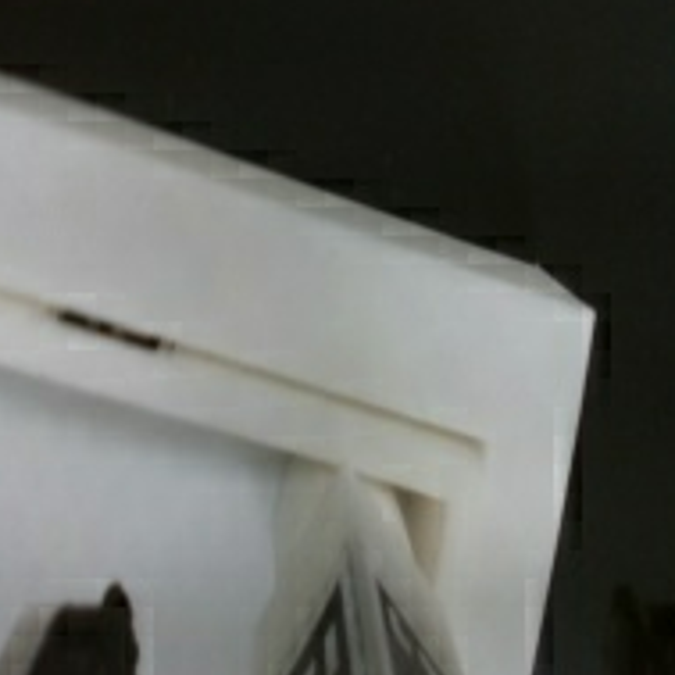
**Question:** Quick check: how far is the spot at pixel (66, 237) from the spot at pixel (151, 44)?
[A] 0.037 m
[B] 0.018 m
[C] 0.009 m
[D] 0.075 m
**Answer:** [A]

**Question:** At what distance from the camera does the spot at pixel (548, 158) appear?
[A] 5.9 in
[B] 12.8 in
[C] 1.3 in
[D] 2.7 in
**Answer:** [A]

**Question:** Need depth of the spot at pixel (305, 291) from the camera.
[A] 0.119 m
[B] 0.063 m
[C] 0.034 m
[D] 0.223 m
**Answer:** [A]

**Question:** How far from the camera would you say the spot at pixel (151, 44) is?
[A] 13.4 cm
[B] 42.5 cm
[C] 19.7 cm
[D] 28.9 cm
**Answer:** [A]

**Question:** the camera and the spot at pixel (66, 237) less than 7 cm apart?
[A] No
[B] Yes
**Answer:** [A]

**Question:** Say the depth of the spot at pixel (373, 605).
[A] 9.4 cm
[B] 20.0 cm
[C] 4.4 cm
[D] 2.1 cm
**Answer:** [A]

